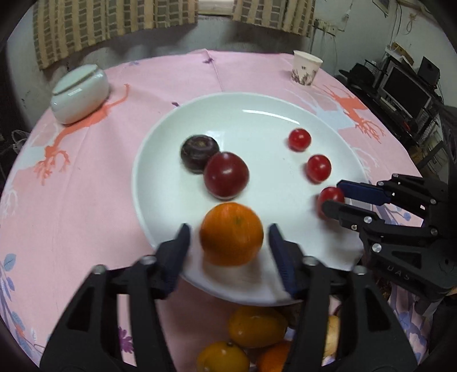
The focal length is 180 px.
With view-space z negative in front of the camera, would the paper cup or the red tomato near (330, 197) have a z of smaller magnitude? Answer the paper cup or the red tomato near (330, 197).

the red tomato

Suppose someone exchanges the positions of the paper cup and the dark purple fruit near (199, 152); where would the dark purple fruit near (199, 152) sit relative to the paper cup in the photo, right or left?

right

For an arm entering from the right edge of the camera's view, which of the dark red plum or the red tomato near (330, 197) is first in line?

the red tomato

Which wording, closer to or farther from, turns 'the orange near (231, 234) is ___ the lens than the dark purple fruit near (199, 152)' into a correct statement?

closer to

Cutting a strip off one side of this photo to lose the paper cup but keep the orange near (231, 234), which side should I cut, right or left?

right

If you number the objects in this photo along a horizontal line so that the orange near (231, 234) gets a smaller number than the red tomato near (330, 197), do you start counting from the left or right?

left

